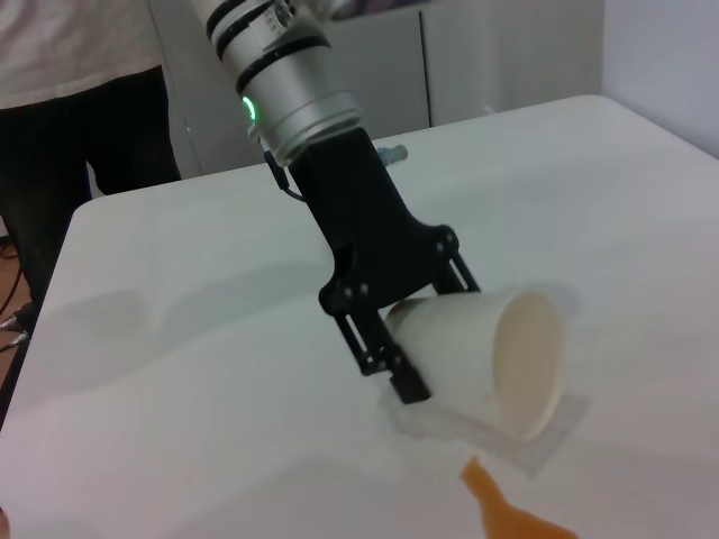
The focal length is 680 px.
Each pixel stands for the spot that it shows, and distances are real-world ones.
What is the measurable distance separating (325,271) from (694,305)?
0.271 meters

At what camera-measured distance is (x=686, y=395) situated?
1.310 ft

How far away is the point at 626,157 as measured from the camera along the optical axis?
66.2 cm

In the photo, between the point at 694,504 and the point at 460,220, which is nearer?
the point at 694,504

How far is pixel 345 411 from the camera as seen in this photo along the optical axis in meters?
0.416

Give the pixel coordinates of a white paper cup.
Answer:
(482, 363)

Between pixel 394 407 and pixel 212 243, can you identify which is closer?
pixel 394 407

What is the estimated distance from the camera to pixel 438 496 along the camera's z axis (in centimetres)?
35.7

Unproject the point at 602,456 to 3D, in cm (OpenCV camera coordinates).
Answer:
(12.7, 10.0, 36.9)

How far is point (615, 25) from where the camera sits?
2.489ft

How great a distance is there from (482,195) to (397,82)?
912 millimetres

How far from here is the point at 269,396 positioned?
434 millimetres

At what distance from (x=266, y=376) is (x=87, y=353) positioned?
144 millimetres

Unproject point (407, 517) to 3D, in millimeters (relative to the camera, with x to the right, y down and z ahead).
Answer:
(20, 126, 349)

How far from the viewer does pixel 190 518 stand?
363 millimetres

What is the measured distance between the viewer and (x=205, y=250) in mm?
601

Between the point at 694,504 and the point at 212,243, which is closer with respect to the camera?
the point at 694,504

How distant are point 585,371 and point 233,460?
220 mm
